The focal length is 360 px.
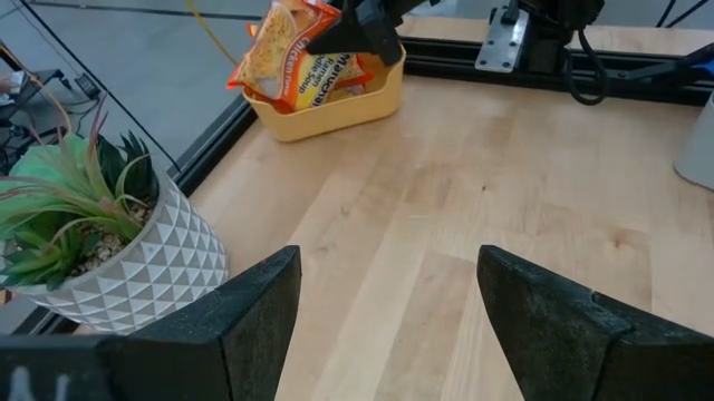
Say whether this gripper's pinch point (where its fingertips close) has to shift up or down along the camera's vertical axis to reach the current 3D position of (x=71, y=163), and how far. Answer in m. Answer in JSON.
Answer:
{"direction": "up", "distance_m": 0.046}

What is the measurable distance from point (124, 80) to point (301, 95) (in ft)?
8.793

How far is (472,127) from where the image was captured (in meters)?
0.451

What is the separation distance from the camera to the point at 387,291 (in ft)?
1.092

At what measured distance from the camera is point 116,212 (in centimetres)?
24.4

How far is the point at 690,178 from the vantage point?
353 mm

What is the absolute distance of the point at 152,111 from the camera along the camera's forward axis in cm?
218.8

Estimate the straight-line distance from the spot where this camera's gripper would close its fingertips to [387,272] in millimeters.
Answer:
241

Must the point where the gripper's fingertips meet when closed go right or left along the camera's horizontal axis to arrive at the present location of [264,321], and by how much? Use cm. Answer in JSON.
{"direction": "left", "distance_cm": 3.0}

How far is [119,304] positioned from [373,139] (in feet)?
1.047

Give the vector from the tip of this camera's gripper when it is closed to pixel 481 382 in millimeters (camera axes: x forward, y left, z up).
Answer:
(166, -83, -118)

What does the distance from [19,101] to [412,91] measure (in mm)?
2879

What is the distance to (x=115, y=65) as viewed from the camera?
2.649m

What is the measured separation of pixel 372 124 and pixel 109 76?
285.3cm

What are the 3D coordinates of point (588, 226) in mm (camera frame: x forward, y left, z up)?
(342, -218, -22)

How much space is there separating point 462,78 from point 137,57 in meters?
2.971

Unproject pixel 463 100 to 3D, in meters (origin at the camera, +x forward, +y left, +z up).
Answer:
(0.484, -0.139, 0.139)

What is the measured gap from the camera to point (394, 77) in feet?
1.443

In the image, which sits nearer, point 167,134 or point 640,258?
point 640,258

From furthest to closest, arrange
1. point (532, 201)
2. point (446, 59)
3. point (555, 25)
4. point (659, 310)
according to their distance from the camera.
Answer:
point (446, 59)
point (555, 25)
point (532, 201)
point (659, 310)

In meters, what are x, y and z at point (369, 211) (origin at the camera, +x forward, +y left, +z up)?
(0.394, -0.011, -0.008)

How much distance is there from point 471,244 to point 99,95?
9.299 feet

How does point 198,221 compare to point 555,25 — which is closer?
point 198,221

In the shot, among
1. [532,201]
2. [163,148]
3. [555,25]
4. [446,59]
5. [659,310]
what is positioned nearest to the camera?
[659,310]

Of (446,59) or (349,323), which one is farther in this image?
(446,59)

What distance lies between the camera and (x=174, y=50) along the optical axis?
8.723ft

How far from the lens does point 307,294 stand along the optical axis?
343 mm
